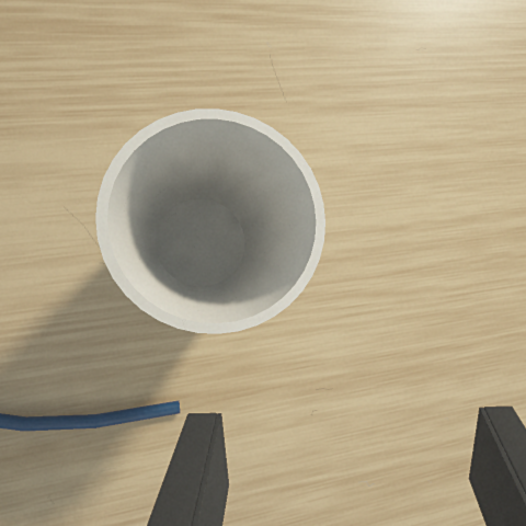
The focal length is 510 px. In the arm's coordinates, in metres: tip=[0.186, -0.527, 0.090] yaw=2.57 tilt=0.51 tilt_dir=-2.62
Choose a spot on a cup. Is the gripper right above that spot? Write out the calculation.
Cup: at (210, 220)
Where the gripper would land: (267, 369)
Offset right in the picture ≈ -0.027 m
Offset up in the picture ≈ 0.071 m
Picture right, in the arm's axes = (cos(yaw), sin(yaw)) = (cos(2.57), sin(2.57)) = (-0.841, 0.541)
Picture up, in the arm's axes = (-sin(yaw), cos(yaw)) = (-0.541, -0.841)
Move = offset right · picture right + offset up · picture up = -0.027 · (-0.841, 0.541) + 0.071 · (-0.541, -0.841) = (-0.016, -0.074) m
New position = tip + move = (0.186, -0.527) + (-0.016, -0.074) = (0.170, -0.601) m
Length of the move = √((-0.016)² + (-0.074)²) = 0.076 m
Lined up (within 0.02 m)? 0.076 ≥ 0.02, so no
